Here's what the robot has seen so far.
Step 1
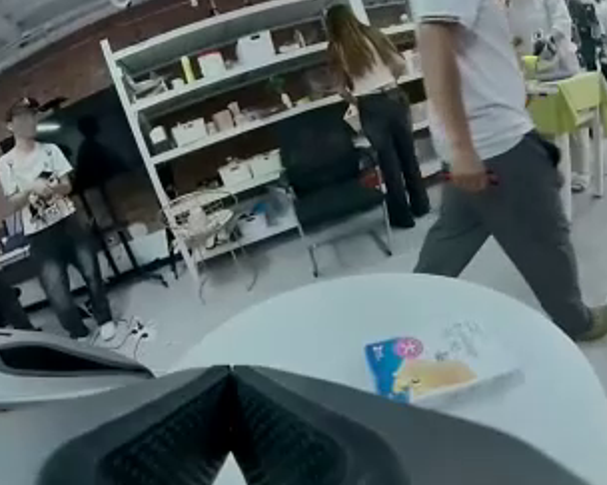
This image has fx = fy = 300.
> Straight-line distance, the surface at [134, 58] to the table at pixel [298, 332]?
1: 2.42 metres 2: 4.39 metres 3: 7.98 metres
1
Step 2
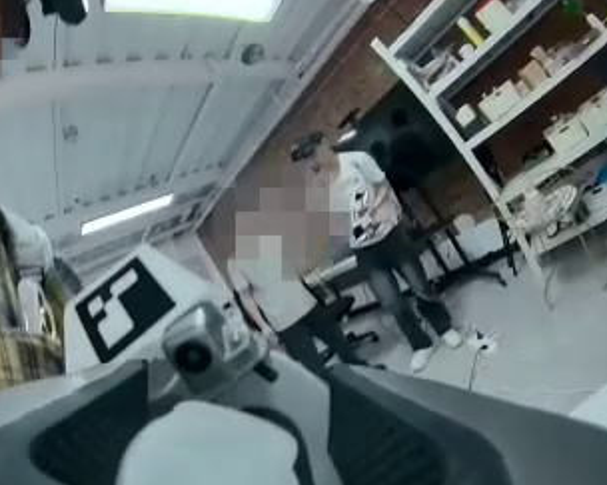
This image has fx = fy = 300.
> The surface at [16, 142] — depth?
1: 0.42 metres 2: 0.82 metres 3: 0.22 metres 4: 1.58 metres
4
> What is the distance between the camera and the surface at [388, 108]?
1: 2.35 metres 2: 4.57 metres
1
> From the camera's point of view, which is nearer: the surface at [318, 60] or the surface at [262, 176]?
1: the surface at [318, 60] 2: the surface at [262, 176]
1
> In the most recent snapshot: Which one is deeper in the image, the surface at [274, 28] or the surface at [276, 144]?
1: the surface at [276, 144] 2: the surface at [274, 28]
1
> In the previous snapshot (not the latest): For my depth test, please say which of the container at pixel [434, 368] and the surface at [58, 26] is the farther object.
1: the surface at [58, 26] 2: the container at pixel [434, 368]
1
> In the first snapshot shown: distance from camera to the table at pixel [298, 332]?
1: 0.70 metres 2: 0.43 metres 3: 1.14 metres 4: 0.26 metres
2
